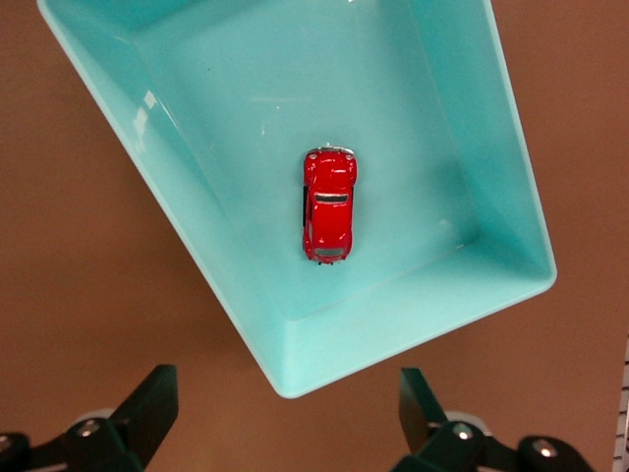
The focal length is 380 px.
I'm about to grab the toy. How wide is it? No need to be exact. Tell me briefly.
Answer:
The toy measures 0.04m across.
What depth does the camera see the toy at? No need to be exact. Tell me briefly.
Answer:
The camera depth at the toy is 0.32m.
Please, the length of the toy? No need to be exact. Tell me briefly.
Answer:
Lengthwise, the toy comes in at around 0.10m.
